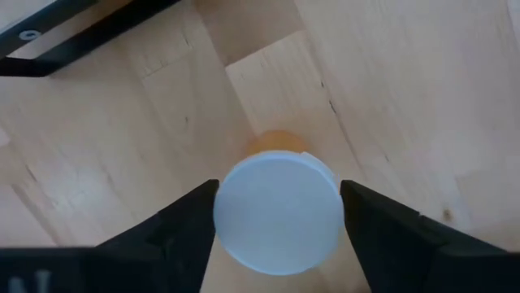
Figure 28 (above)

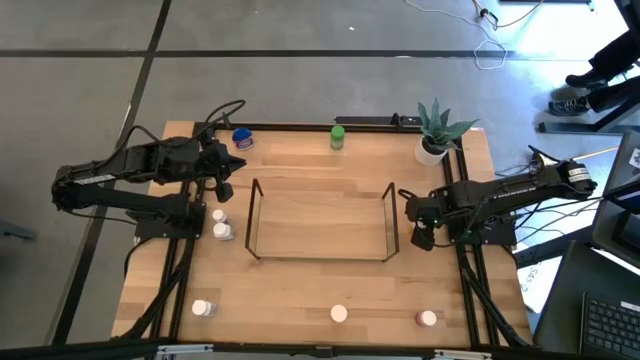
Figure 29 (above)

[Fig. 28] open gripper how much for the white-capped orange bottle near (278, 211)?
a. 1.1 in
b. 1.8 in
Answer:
b
